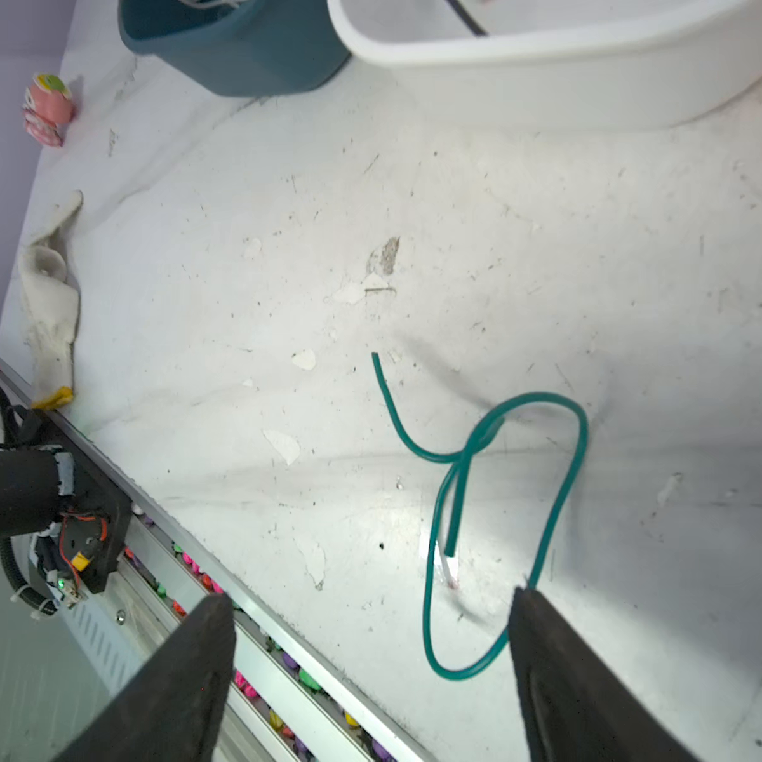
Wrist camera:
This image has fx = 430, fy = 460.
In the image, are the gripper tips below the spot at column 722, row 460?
yes

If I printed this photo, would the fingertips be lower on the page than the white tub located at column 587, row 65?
yes

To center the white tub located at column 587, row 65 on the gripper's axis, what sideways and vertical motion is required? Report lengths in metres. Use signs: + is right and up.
+0.064, +0.105

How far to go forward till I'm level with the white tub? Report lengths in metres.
0.080

